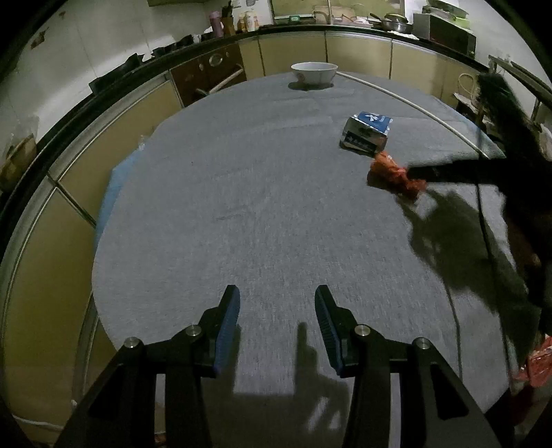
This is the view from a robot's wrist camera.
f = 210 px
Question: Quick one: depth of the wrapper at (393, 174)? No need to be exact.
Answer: 21 cm.

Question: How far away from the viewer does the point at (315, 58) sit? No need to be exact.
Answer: 97 cm.

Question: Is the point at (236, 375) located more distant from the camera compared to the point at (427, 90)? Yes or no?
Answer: No.

